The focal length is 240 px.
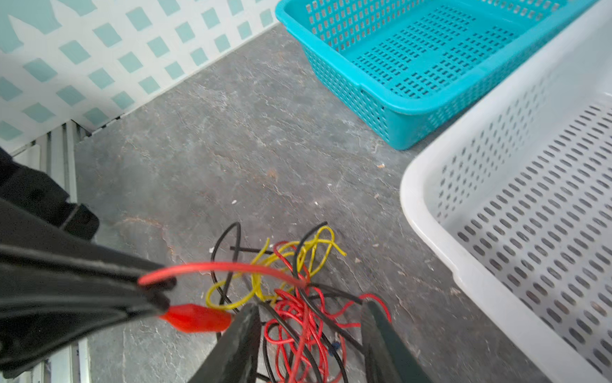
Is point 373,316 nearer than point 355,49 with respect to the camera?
Yes

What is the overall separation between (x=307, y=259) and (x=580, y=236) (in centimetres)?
24.7

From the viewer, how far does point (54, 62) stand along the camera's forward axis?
0.409 metres

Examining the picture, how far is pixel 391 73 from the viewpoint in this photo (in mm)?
349

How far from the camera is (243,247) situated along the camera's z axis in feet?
0.899

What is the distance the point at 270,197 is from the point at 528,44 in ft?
0.920

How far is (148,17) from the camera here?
438mm

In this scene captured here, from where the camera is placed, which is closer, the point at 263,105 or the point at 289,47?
the point at 263,105

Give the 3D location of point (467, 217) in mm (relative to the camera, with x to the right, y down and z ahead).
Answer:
(160, 24, 232)

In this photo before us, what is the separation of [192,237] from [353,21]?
376 millimetres

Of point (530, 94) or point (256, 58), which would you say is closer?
point (530, 94)

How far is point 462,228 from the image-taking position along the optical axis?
229mm

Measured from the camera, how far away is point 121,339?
0.835 ft

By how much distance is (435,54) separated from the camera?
34.9 centimetres

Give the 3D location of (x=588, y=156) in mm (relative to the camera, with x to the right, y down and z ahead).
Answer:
(287, -33, 233)

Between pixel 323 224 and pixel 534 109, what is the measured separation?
221 mm

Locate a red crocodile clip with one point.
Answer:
[194,317]

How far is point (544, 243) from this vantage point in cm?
21.3
